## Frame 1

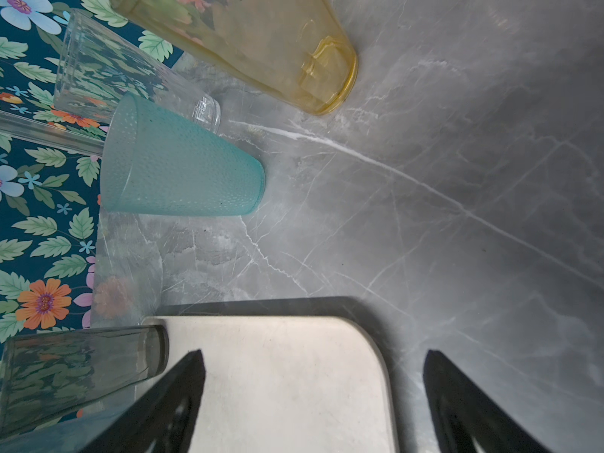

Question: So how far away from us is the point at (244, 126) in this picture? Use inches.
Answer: 11.2in.

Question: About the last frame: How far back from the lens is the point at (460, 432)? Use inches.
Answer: 3.0in.

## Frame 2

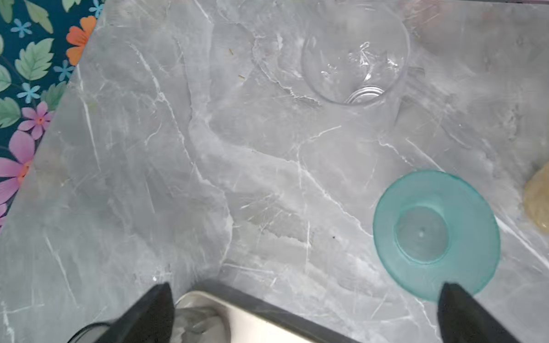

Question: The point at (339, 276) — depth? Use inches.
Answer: 13.2in.

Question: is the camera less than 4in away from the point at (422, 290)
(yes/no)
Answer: No.

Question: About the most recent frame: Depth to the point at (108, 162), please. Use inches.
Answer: 19.0in.

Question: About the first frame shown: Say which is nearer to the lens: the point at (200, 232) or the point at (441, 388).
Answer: The point at (441, 388).

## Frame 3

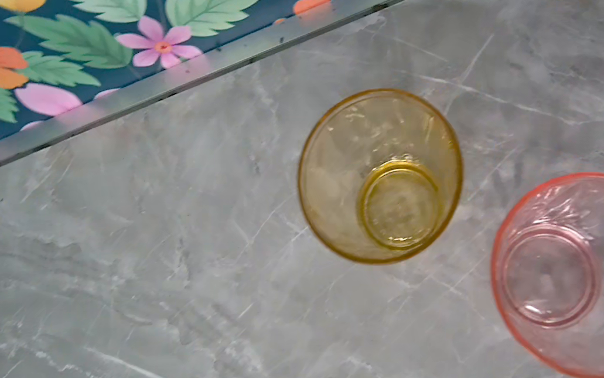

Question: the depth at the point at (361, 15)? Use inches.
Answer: 13.5in.

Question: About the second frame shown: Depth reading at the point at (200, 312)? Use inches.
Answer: 13.5in.

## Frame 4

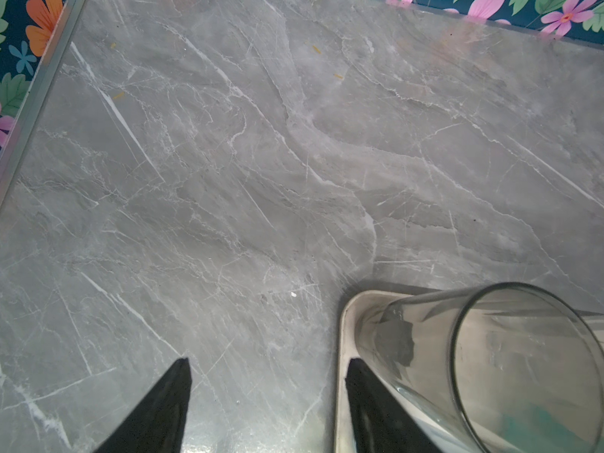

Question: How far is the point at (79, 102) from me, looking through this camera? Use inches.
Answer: 10.2in.

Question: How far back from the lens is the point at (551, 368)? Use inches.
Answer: 6.2in.

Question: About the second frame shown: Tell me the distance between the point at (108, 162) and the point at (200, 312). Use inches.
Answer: 10.4in.

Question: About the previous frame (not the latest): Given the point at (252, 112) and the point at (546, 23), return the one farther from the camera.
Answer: The point at (252, 112).

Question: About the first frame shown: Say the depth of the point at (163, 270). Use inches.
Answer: 15.1in.

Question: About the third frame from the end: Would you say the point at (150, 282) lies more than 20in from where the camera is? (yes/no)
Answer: No.

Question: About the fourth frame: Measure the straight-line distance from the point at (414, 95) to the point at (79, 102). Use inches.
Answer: 16.1in.

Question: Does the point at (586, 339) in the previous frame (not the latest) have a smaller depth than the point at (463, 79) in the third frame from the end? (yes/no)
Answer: Yes.

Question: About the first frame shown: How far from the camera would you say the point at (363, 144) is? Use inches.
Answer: 7.3in.

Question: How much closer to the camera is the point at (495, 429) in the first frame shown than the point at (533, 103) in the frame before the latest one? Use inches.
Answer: 7.7in.

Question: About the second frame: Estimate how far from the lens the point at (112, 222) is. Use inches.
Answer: 18.1in.

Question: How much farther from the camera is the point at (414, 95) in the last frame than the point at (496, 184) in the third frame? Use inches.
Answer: 4.0in.

